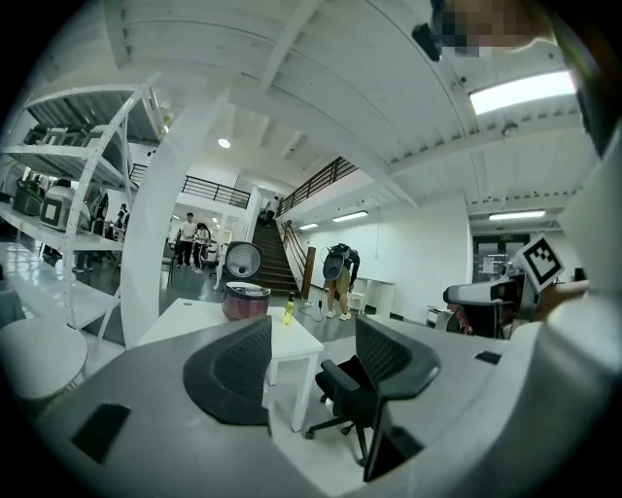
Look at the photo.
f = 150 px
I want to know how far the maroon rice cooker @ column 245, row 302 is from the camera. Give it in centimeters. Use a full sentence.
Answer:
The maroon rice cooker @ column 245, row 302 sits 64.3 centimeters from the camera.
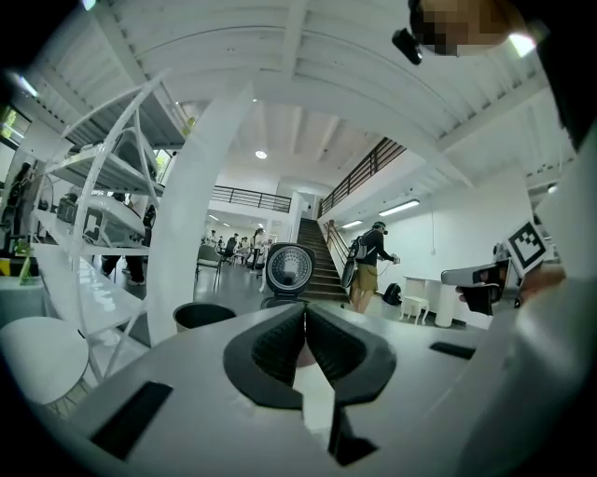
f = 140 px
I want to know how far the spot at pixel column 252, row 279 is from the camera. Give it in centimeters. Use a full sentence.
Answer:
The spot at pixel column 252, row 279 sits 357.2 centimeters from the camera.
